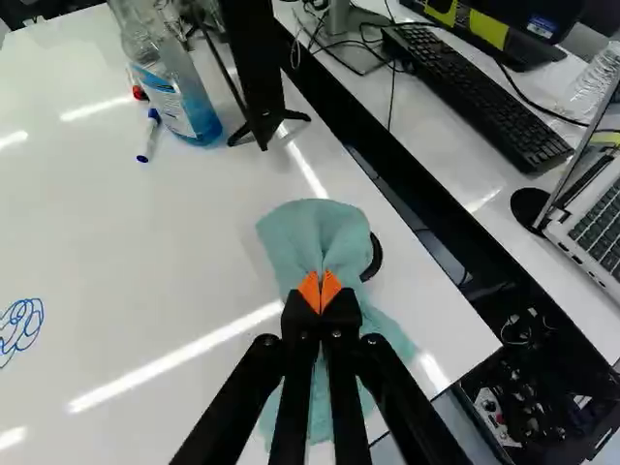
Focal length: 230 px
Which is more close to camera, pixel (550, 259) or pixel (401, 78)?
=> pixel (550, 259)
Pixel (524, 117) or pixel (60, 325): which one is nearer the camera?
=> pixel (60, 325)
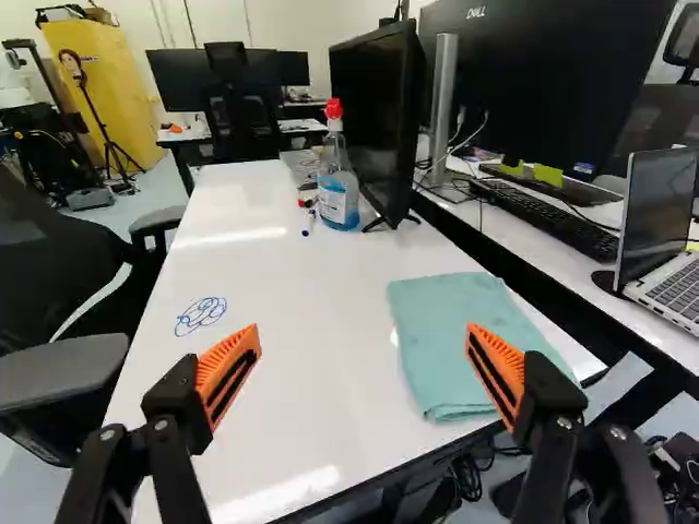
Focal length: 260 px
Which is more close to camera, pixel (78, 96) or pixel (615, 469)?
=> pixel (615, 469)
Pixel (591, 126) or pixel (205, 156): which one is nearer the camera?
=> pixel (591, 126)
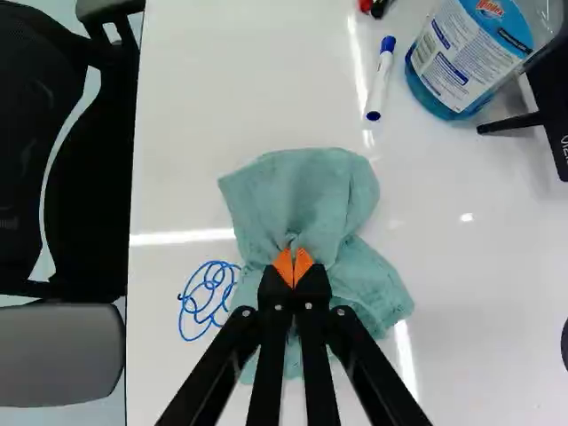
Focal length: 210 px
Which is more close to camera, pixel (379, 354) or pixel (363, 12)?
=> pixel (379, 354)
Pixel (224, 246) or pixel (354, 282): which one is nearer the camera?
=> pixel (354, 282)
